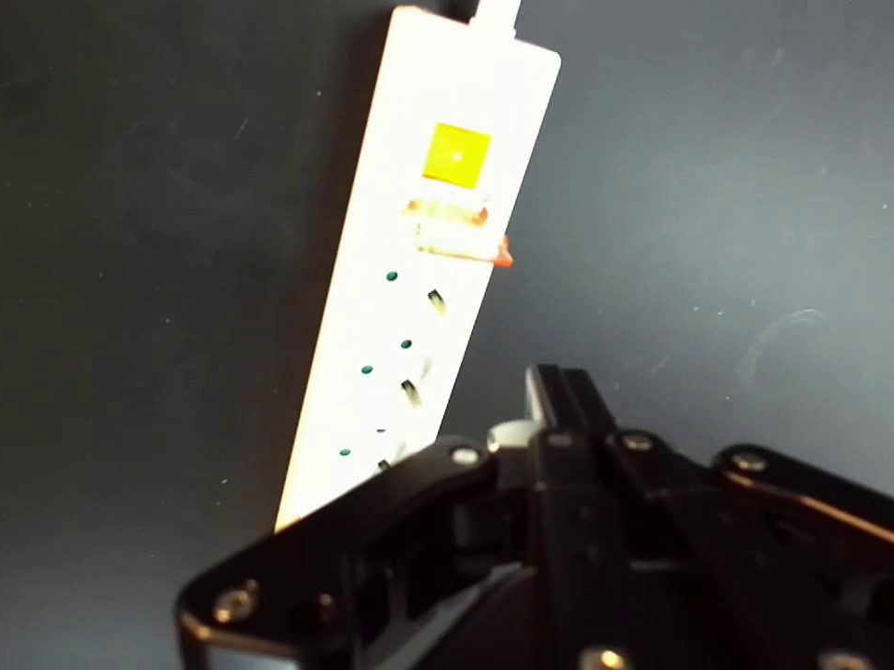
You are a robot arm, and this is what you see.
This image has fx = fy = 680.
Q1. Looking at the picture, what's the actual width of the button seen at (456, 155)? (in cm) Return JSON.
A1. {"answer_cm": 1.8}

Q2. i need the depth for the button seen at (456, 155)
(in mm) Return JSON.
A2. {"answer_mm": 222}

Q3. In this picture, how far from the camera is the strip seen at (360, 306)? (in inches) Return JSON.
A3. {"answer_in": 9.8}

